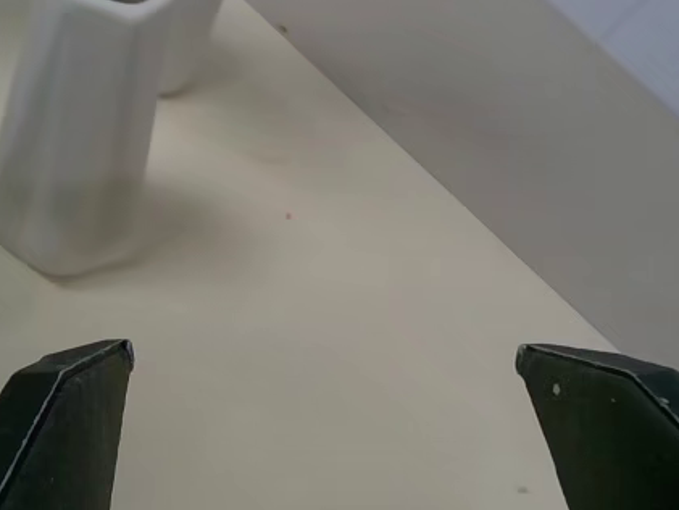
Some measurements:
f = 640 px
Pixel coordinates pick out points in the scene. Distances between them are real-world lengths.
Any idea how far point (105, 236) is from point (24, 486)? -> 268 millimetres
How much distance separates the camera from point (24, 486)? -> 59 millimetres
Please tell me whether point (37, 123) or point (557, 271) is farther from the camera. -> Point (557, 271)
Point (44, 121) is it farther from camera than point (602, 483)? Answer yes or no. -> Yes
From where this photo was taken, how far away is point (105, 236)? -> 311 millimetres
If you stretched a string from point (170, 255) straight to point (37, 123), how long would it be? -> 116 millimetres
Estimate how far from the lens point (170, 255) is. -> 348 millimetres
